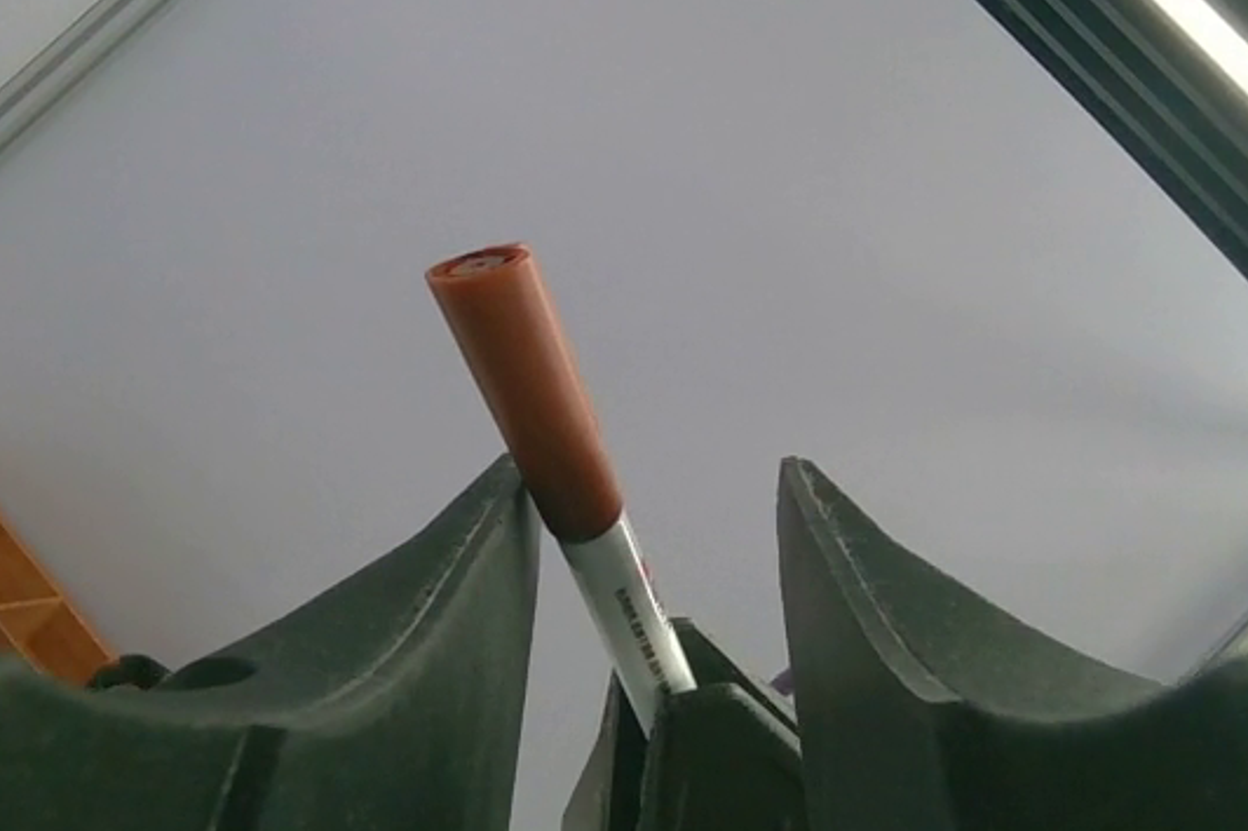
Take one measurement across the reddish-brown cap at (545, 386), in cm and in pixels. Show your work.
Actual size ≈ 1.1 cm
Endpoints: (493, 412), (575, 372)
Size in the image = √((575 − 493)² + (412 − 372)²) = 91 px
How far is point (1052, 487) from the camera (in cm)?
83.7
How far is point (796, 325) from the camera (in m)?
0.850
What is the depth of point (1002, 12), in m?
2.920
